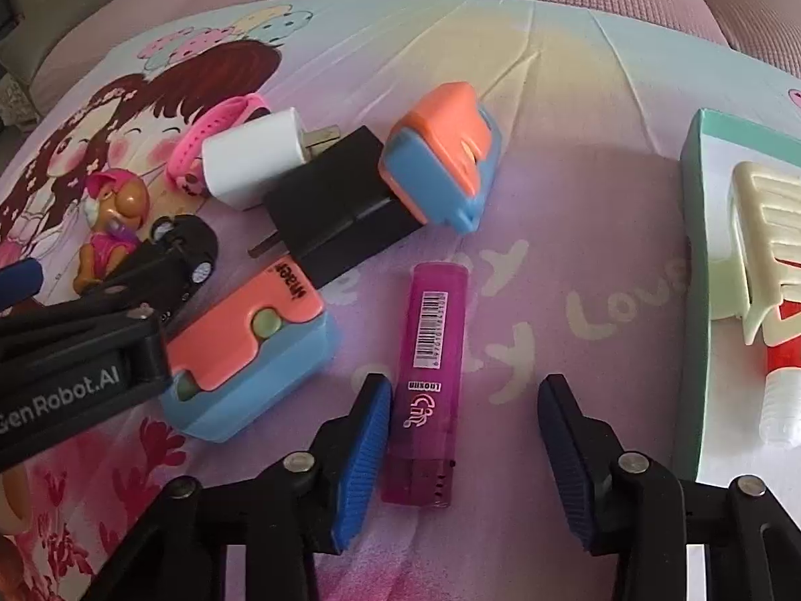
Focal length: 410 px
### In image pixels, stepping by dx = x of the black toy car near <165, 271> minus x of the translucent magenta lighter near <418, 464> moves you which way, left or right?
left

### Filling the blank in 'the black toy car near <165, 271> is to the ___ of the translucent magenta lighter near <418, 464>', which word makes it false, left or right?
right

